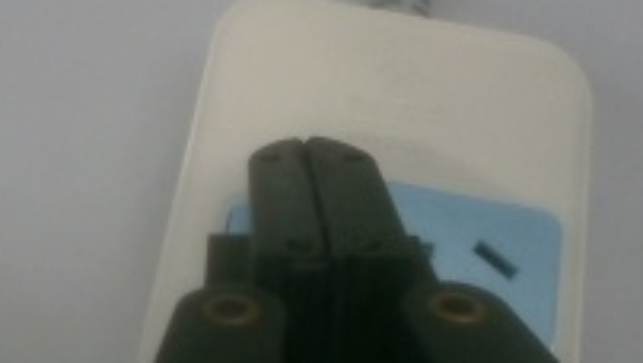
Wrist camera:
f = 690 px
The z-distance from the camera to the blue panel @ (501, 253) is 12.4 centimeters.
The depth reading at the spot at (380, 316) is 8.0 centimeters.
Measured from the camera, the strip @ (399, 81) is 13.1 centimeters away.
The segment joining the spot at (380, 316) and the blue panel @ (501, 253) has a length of 5.0 centimeters.
